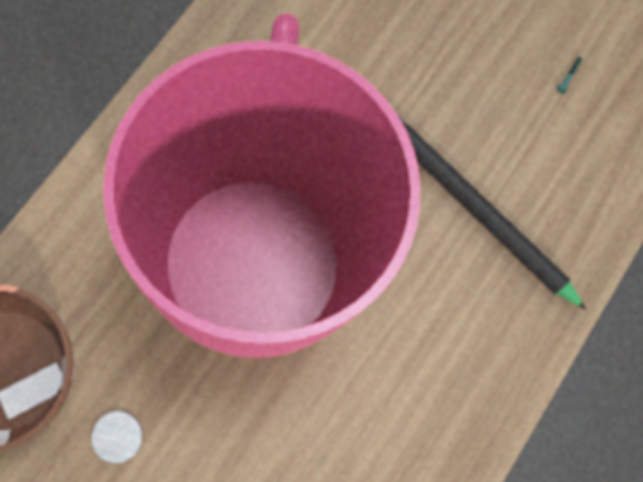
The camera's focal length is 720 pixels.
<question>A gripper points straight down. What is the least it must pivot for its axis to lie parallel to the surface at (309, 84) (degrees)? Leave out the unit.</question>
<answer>0</answer>
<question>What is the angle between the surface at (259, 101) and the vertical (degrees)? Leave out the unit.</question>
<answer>1</answer>
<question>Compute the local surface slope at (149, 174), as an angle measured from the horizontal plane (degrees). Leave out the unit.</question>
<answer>88</answer>
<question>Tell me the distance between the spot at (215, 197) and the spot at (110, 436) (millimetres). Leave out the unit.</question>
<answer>113</answer>
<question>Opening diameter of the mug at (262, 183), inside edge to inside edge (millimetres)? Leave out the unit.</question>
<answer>89</answer>
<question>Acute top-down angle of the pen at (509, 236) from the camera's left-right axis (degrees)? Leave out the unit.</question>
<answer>45</answer>
